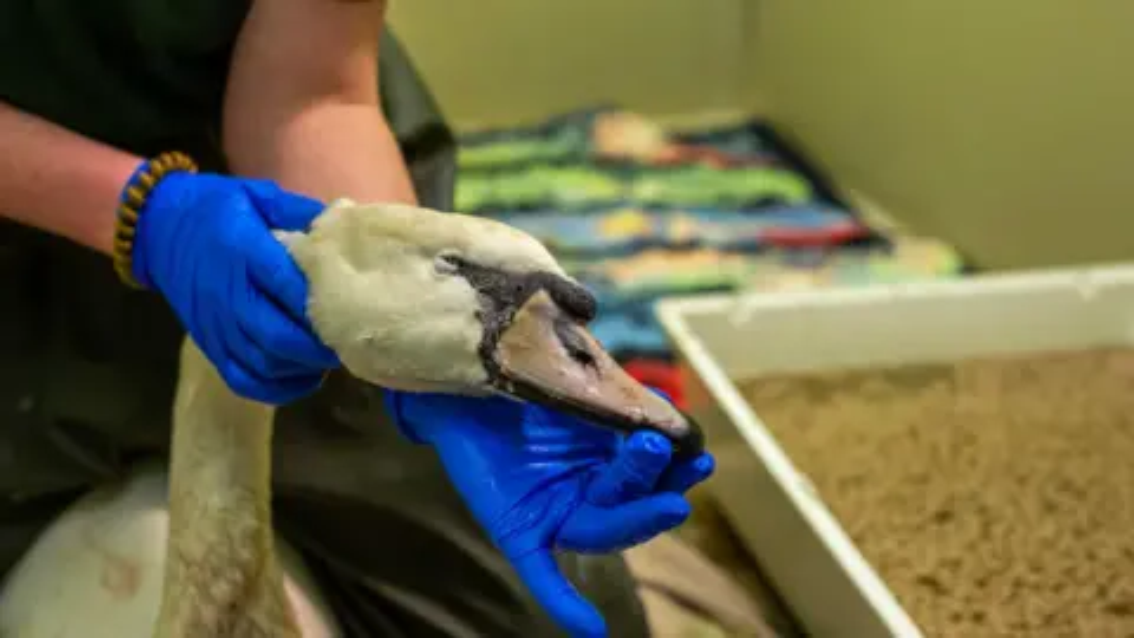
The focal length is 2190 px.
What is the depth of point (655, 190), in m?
2.327
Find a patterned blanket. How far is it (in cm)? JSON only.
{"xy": [679, 213], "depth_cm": 226.0}
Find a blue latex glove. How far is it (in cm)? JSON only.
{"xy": [235, 280], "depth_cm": 100.3}
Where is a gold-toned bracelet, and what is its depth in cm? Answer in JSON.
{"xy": [135, 209], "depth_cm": 108.9}
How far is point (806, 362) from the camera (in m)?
1.665
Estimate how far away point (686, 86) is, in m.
2.760
